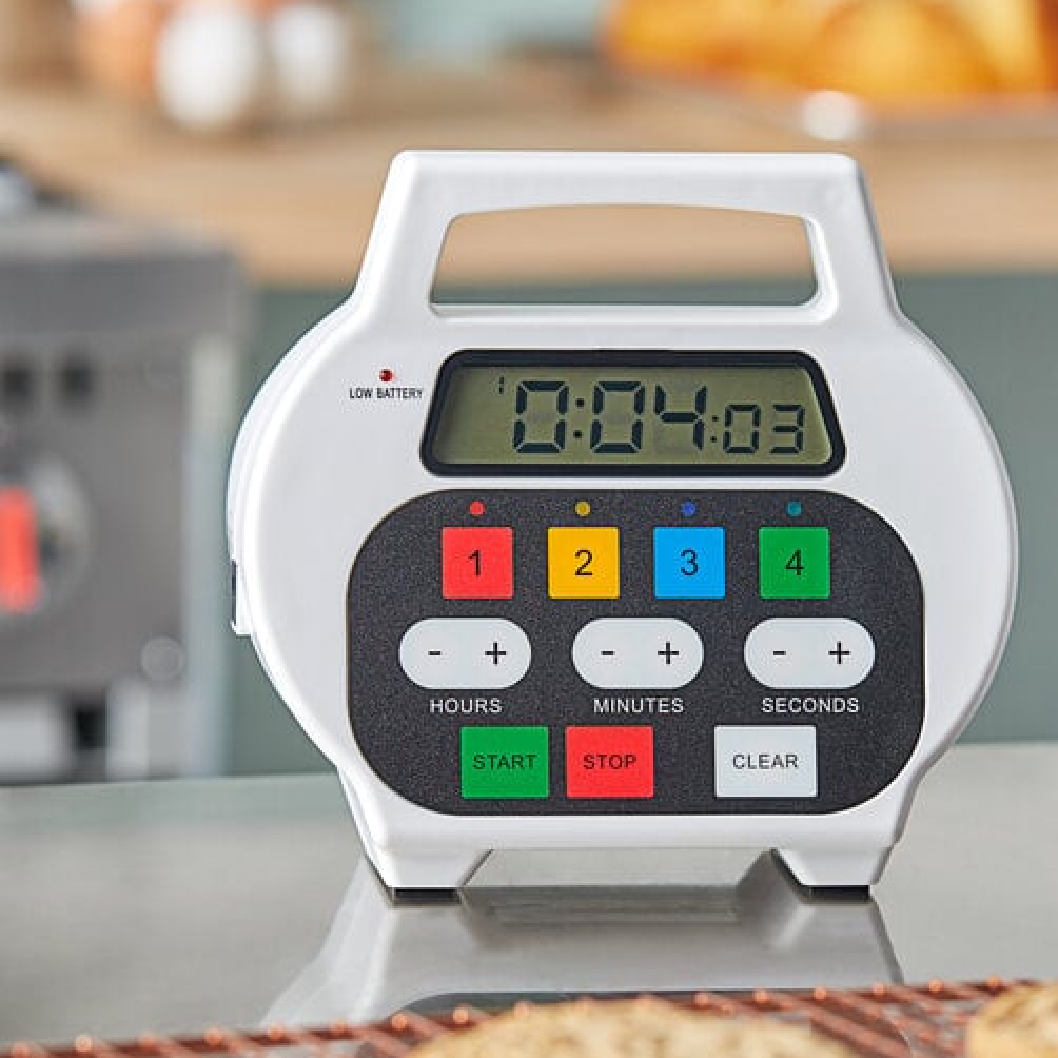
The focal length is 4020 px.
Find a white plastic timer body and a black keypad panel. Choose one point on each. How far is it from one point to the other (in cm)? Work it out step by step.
White plastic timer body: pixel (380, 468), depth ~ 78.5 cm
Black keypad panel: pixel (635, 650), depth ~ 78.8 cm
Difference across the image ~ 6.1 cm
Depth difference = 78.8 - 78.5 = 0.3 cm
Distance = sqrt(difference across the image**2 + depth difference**2) = sqrt(6.1**2 + 0.3**2) = 6.1 cm
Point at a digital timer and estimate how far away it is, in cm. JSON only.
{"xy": [620, 544], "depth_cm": 78.8}
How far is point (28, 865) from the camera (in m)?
0.834
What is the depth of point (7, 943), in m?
0.778
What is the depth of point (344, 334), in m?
0.781
